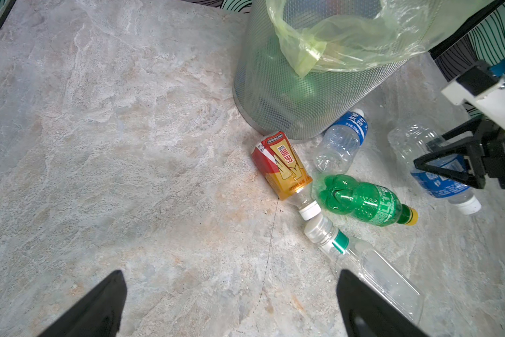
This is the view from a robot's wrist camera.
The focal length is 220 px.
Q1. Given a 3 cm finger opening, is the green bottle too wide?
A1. Yes

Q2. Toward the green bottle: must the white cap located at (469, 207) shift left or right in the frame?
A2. Left

